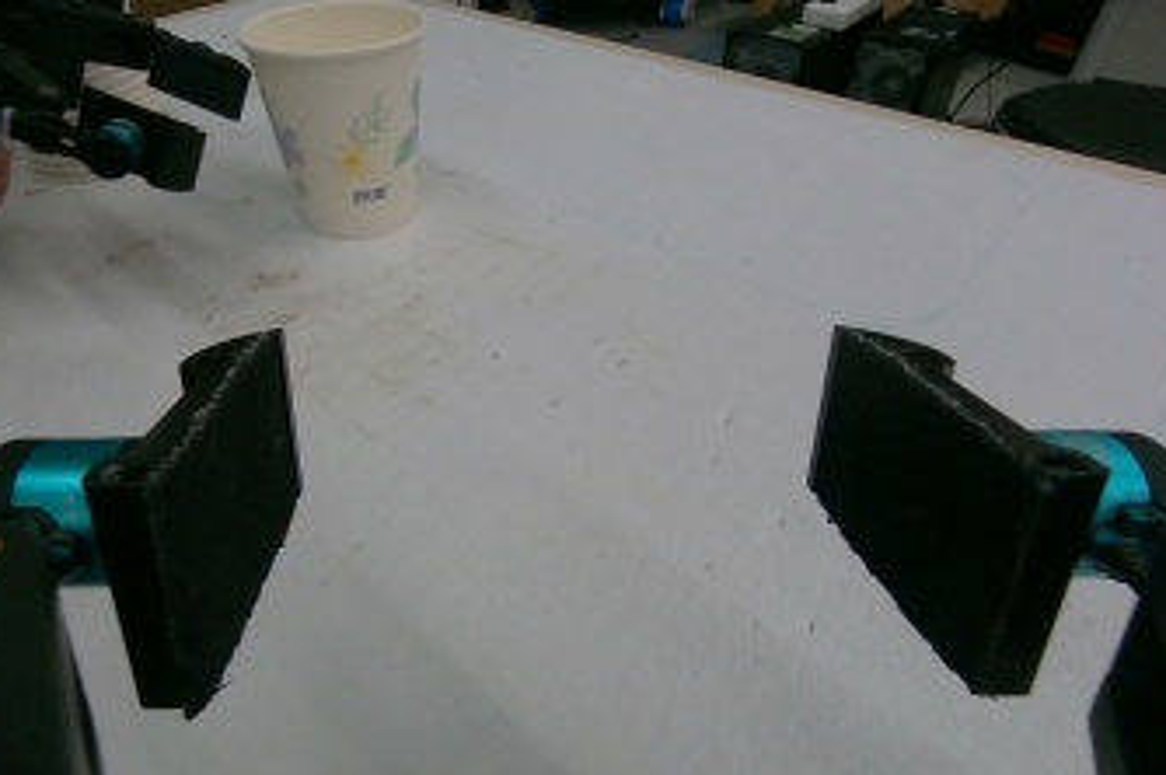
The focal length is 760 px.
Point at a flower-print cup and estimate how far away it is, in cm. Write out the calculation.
Pixel: (350, 193)
Opposite edges: (270, 118), (417, 118)
Size in the image = 417 − 270 = 147 px
True size ≈ 5.8 cm
Depth = focal length × true size ÷ size in the image = 760 × 5.8 ÷ 147 = 30.0 cm
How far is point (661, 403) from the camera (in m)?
0.249
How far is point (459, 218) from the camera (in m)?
0.345
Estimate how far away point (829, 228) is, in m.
0.331
